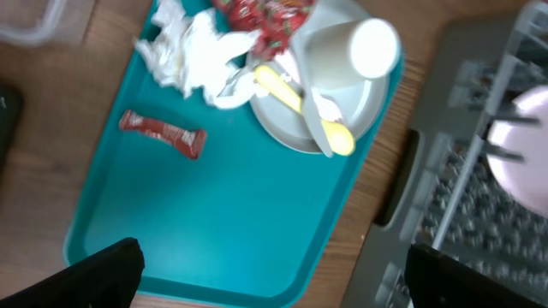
Does point (385, 174) fall at a range of less than 0.2 metres from the camera?
A: Yes B: No
B
I'd like the distance from the camera to point (437, 14).
A: 0.257 metres B: 0.390 metres C: 0.903 metres D: 0.594 metres
B
I'd like to know which is nearer the camera: point (101, 288) or point (136, 222).
A: point (101, 288) B: point (136, 222)
A
For this image, is the camera closer to point (406, 98) or not, when compared with point (60, 265)?
A: Yes B: No
B
Depth of point (63, 167) from the viewer?
A: 0.149 metres B: 1.072 metres C: 0.555 metres D: 0.287 metres
D
How far from point (136, 222) is point (437, 14)?
A: 0.483 metres B: 0.283 metres
A
If you stretched a string from point (101, 288) straight to point (60, 265), how long would it be?
A: 0.495 metres B: 0.313 metres
B
